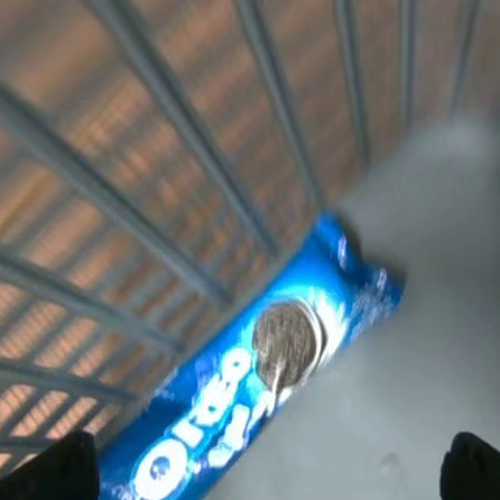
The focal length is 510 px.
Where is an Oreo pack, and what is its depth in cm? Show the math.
Pixel: (250, 396)
Opposite edges: (195, 353), (266, 421)
Size in the image = sqrt((266 - 195)^2 + (421 - 353)^2) = 98 px
Actual size: about 5.0 cm
Distance = focal length * actual size / size in the image = 510 * 5.0 / 98 = 26.0 cm
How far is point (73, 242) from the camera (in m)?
0.171
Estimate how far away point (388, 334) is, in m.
0.261
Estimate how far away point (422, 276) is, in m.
0.265
